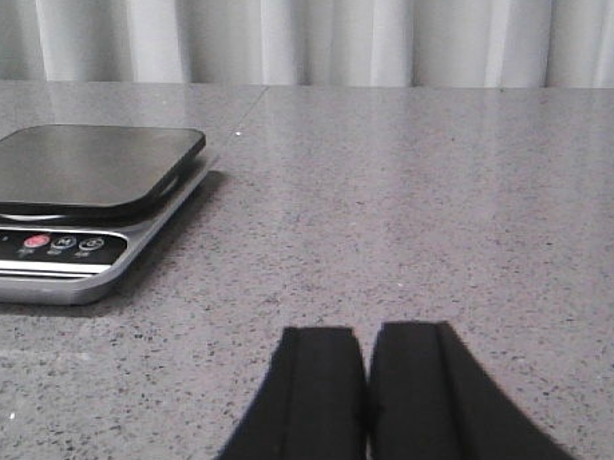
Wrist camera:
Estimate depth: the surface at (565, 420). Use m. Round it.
0.25 metres.
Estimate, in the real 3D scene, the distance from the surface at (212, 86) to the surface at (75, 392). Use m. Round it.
0.55 metres.
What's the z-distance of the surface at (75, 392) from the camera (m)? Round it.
0.28 metres.
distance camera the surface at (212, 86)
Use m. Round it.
0.77 metres.
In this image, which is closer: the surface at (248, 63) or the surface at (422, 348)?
The surface at (422, 348).
